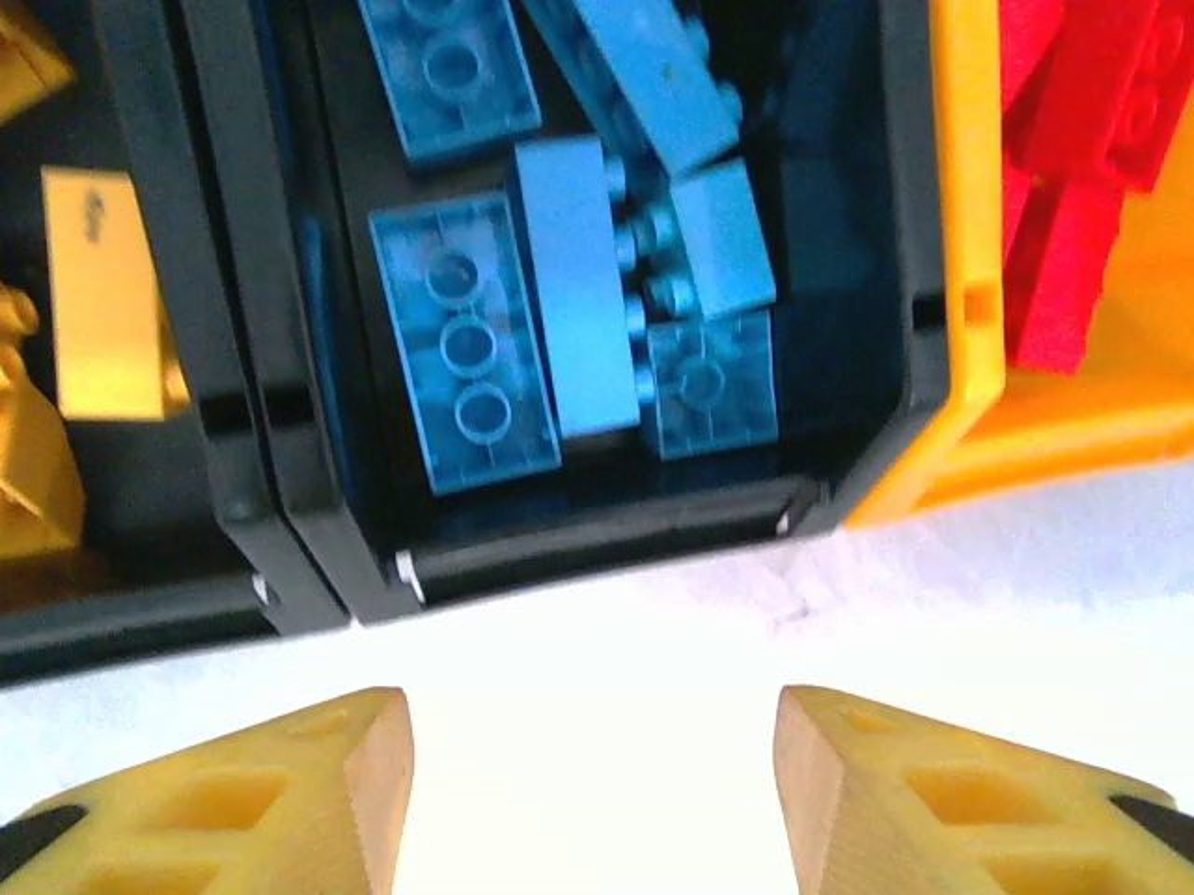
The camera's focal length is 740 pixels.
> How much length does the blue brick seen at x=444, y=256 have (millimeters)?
about 63 mm
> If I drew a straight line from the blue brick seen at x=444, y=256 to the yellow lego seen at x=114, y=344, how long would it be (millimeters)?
about 70 mm
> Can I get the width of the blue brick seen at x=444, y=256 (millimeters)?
about 30 mm
